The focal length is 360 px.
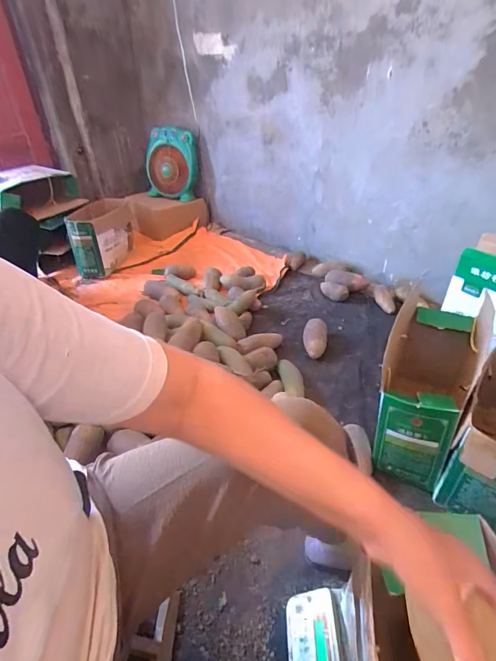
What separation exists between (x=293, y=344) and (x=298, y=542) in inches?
25.55

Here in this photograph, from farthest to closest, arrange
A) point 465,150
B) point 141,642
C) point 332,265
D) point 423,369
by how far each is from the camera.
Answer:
1. point 332,265
2. point 465,150
3. point 423,369
4. point 141,642

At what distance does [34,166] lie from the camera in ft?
4.592

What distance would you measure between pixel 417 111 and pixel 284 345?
852 mm

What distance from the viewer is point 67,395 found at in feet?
0.876

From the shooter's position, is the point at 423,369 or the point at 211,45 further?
the point at 211,45

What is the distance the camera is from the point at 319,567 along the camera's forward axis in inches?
26.84

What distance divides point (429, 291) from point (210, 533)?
1.266 meters

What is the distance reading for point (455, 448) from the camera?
69.4cm

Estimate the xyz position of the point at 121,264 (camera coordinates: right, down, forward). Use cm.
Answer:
(-56.4, -29.2, 161.0)

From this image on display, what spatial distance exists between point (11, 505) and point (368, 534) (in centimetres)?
26.6

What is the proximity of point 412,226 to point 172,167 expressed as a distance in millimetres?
1136

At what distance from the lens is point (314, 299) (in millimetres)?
1444

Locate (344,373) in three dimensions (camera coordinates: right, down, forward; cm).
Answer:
(30.7, 13.8, 115.1)

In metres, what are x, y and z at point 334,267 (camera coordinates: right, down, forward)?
(0.357, -0.257, 1.491)

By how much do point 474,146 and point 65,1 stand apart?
150.9 centimetres

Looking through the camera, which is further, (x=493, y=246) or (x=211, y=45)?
(x=211, y=45)

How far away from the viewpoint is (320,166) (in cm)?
149.1

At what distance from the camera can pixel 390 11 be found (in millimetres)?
1044

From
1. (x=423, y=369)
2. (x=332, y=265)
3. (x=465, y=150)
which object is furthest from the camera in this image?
(x=332, y=265)

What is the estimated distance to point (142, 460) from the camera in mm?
441

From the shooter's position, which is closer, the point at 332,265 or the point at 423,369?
the point at 423,369

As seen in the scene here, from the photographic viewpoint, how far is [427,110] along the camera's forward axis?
1108 millimetres
